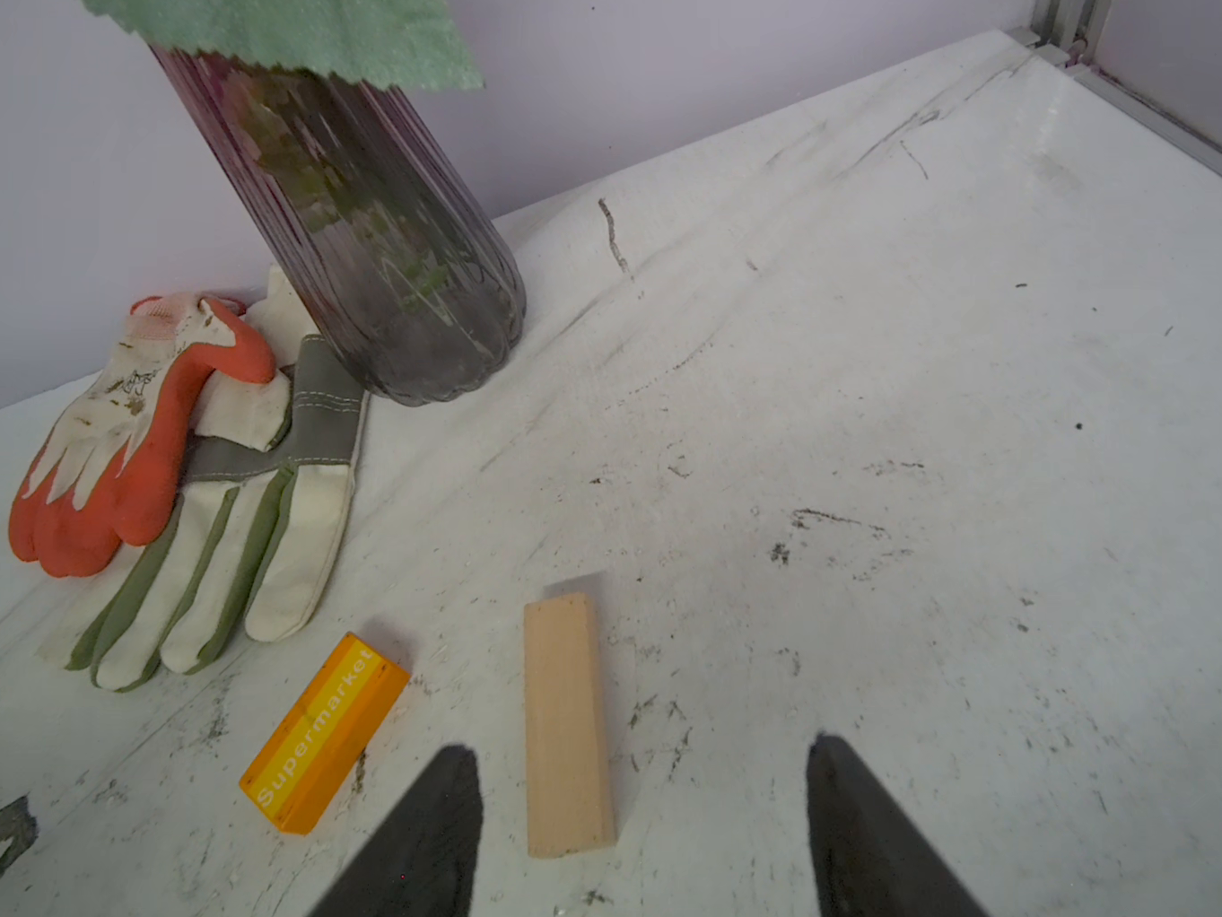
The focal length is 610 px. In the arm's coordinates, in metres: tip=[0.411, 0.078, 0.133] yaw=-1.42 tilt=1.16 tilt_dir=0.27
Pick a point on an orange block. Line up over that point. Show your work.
Orange block: pixel (295, 775)
Going straight down, the gripper lands at: (732, 851)
Error right in the image ≈ -0.149 m
Error up in the image ≈ 0.024 m
Image right, in the arm's axes = (cos(yaw), sin(yaw)) = (cos(-1.42), sin(-1.42)) = (0.150, -0.989)
Image up, in the arm's axes = (-sin(yaw), cos(yaw)) = (0.989, 0.150)
Move = error right * image right + error up * image up = -0.149 * (0.150, -0.989) + 0.024 * (0.989, 0.150) = (0.001, 0.151) m
Target = tip + move = (0.411, 0.078) + (0.001, 0.151) = (0.412, 0.229) m
Distance to move = sqrt(0.001^2 + 0.151^2) = 0.151 m
Lined up to begin with (within 0.02 m)? 0.151 >= 0.02, so no
